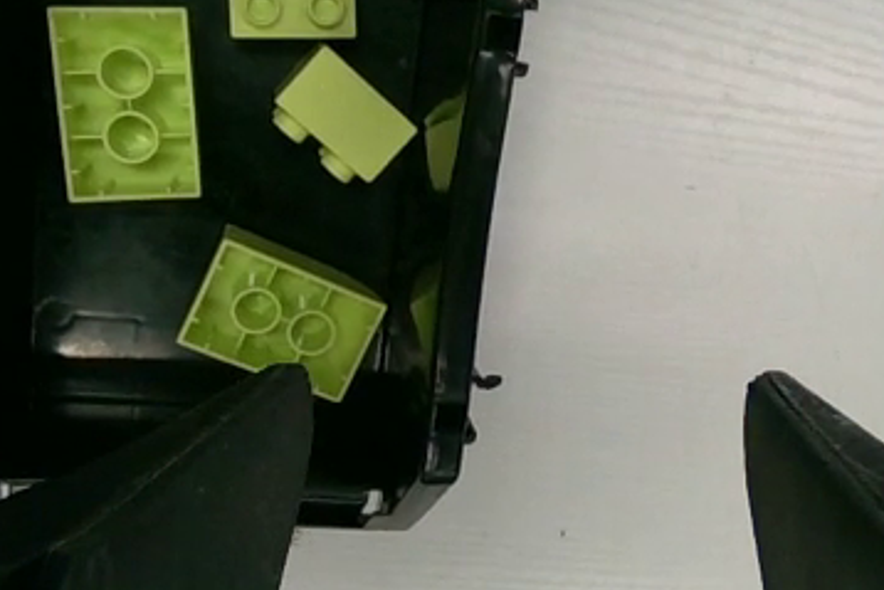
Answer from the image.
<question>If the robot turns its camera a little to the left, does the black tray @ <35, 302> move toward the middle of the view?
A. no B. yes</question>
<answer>B</answer>
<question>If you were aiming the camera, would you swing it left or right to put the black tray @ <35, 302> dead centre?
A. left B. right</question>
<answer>A</answer>
